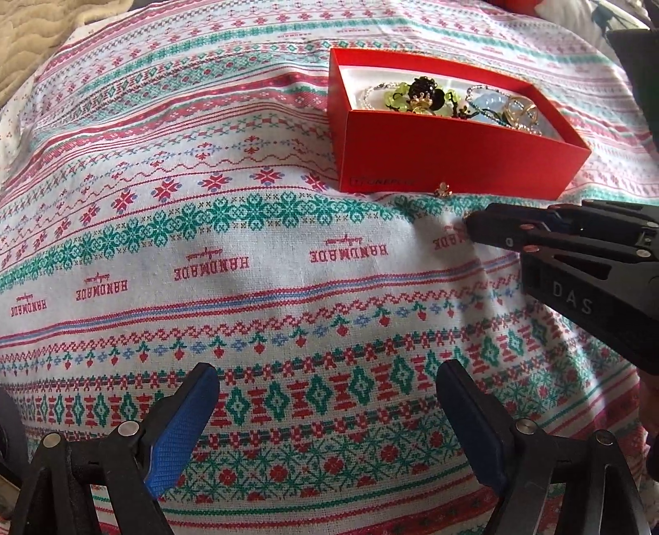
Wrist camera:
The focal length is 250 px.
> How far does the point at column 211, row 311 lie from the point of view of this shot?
Maybe 0.136 metres.
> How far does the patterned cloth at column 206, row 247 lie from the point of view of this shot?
Maybe 0.141 metres.
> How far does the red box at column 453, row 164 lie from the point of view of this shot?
Maybe 0.159 metres.
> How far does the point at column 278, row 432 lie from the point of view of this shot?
Maybe 0.113 metres.
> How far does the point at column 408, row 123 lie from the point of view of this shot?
Maybe 0.135 metres.
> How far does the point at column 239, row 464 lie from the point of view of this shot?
Maybe 0.104 metres.
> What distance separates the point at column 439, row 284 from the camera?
The point at column 439, row 284 sits about 0.151 metres away.
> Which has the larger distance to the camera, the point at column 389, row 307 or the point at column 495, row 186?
That would be the point at column 495, row 186.
